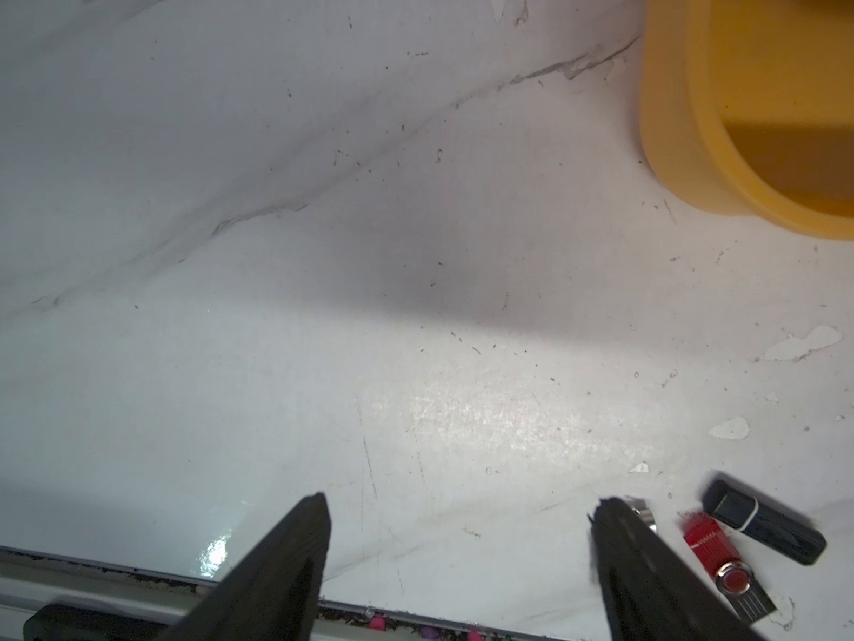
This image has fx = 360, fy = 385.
sideways move to the shallow yellow plastic storage box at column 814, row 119: Right by 0.143 meters.
gripper line to the shallow yellow plastic storage box, vertical (wrist cam): Up by 0.087 meters.
tool tip to the shallow yellow plastic storage box along axis: 0.104 meters.
